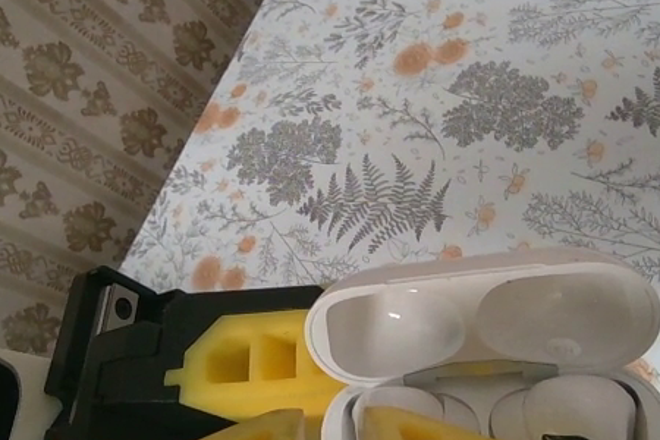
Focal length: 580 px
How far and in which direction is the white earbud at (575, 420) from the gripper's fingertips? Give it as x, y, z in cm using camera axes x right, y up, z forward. (3.7, 0.4, -0.6)
